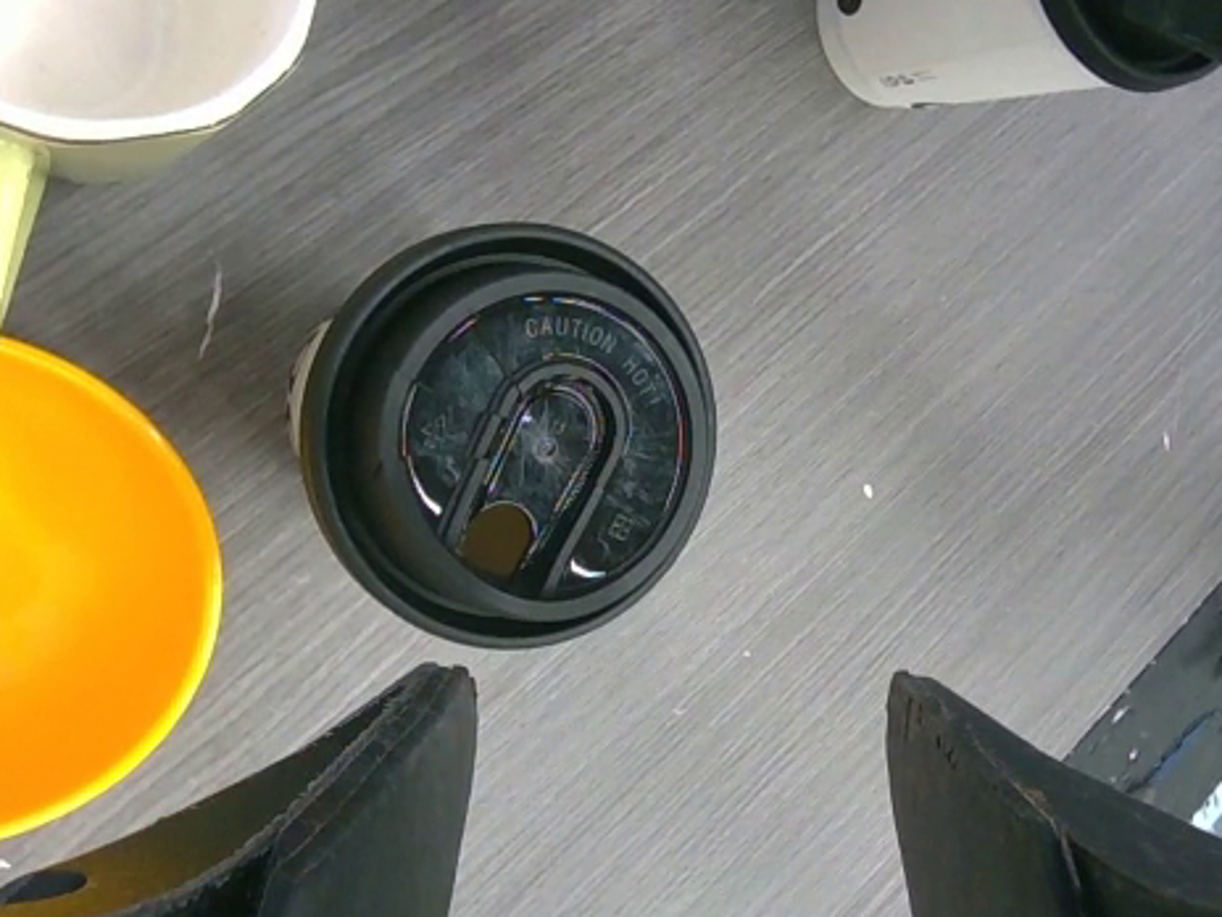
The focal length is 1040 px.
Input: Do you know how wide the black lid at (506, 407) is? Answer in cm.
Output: 8.3
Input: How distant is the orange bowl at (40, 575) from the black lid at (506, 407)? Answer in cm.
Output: 13.6
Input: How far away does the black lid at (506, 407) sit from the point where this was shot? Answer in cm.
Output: 20.0
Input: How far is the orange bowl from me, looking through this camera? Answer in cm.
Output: 24.8
